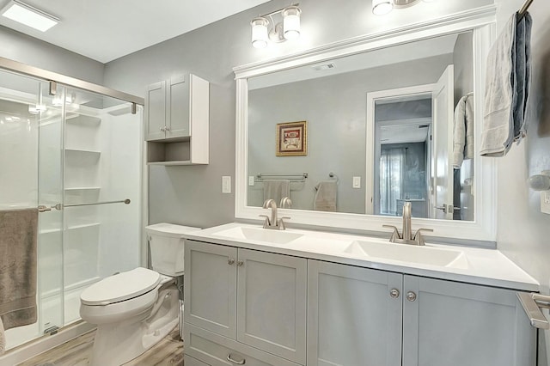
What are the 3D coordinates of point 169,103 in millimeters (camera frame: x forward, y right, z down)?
(2131, -865, -653)

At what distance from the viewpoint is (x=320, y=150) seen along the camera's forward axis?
1.75m

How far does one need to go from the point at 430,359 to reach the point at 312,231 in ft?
2.90

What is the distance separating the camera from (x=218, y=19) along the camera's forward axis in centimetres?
211

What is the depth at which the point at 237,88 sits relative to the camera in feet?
6.63

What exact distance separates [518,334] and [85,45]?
366 cm

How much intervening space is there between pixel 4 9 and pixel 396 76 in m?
2.88

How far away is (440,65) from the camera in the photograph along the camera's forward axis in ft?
4.67

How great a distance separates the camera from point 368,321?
3.56ft

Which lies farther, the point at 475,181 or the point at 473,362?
the point at 475,181

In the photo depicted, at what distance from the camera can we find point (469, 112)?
135 cm

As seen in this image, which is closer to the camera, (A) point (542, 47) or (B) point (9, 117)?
(A) point (542, 47)

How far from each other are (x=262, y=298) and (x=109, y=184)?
2.00 metres

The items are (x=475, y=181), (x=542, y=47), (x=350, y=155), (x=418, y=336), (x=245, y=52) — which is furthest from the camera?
(x=245, y=52)

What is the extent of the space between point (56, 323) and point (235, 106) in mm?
2137

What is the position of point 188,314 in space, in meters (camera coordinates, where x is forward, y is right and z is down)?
(1.59, -0.53, 0.80)

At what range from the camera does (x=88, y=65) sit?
2.81 metres

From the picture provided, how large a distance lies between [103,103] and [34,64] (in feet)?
2.53

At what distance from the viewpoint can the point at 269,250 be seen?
51.5 inches

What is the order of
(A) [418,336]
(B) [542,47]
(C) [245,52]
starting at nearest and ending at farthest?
(B) [542,47]
(A) [418,336]
(C) [245,52]

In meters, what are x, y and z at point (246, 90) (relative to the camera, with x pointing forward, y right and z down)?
(2.00, -0.22, -0.71)

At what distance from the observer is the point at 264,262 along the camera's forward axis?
132 cm
